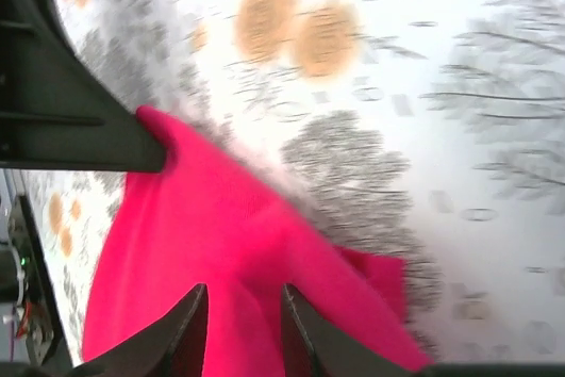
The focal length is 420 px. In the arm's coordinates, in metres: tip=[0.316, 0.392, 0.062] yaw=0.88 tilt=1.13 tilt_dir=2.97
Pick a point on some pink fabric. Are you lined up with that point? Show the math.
Pink fabric: at (196, 223)
Spot straight below the gripper: (313, 286)
Gap right in the picture ≈ -0.061 m
Gap up in the picture ≈ 0.028 m
Picture right, in the arm's axes = (cos(yaw), sin(yaw)) = (cos(0.88), sin(0.88)) = (0.637, 0.771)
Picture up, in the arm's axes = (-sin(yaw), cos(yaw)) = (-0.771, 0.637)
Move = gap right · picture right + gap up · picture up = -0.061 · (0.637, 0.771) + 0.028 · (-0.771, 0.637) = (-0.060, -0.029) m
Goal = tip + move = (0.316, 0.392) + (-0.060, -0.029) = (0.256, 0.363) m
Distance to move = √((-0.060)² + (-0.029)²) = 0.067 m
Lined up (within 0.02 m)? 0.067 ≥ 0.02, so no
